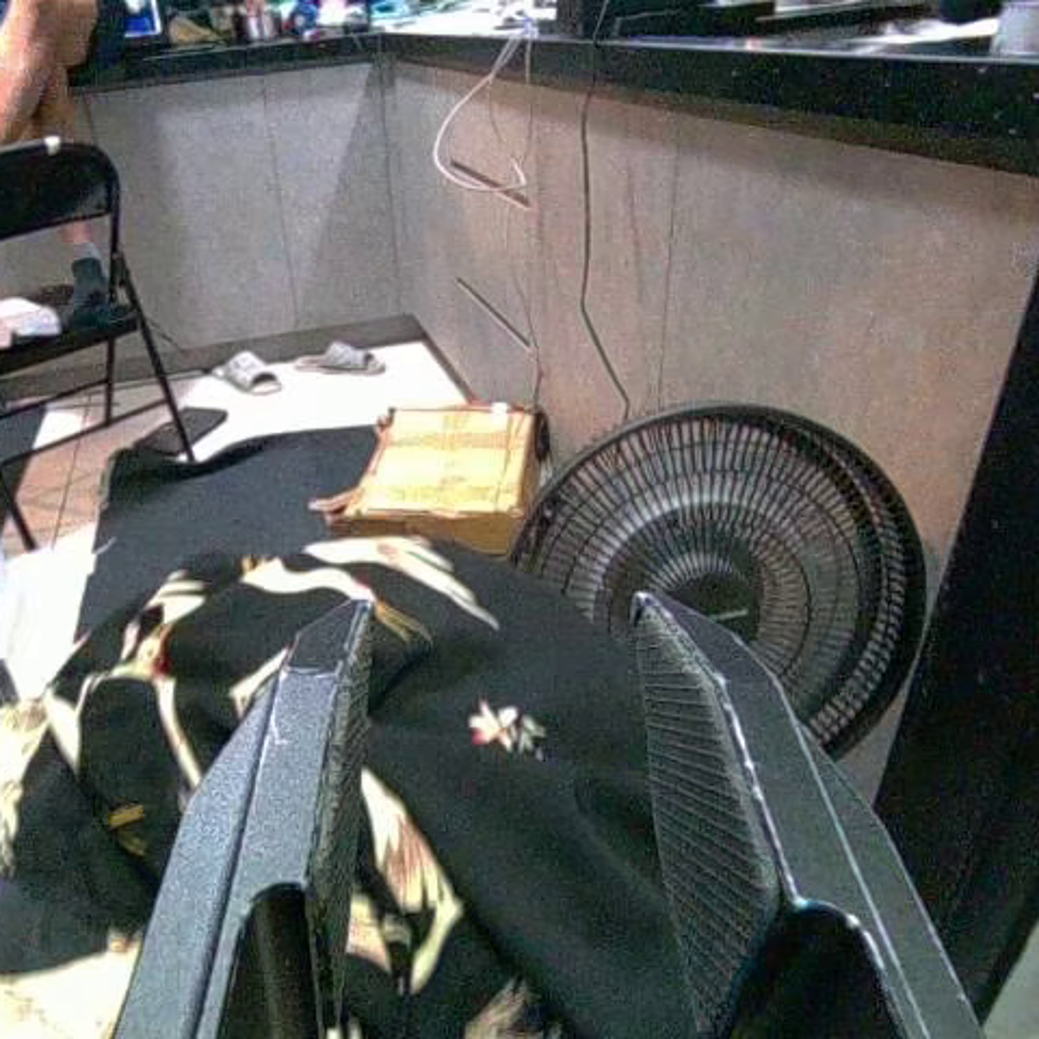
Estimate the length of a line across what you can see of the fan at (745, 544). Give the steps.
Real size ~ 30.2 cm
Edge pixels: (581, 454), (918, 640)
Size in the image = sqrt((918 - 581)**2 + (640 - 454)**2) = 385 px
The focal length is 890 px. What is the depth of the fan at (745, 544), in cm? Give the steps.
Distance from the camera = focal length * real size / size in the image = 890 * 30.2 / 385 = 69.8 cm
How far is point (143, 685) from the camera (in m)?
0.385
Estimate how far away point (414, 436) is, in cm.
149.4
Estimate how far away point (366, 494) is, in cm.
137.7
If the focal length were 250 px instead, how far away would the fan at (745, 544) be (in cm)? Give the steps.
Distance from the camera = focal length * real size / size in the image = 250 * 30.2 / 385 = 19.6 cm
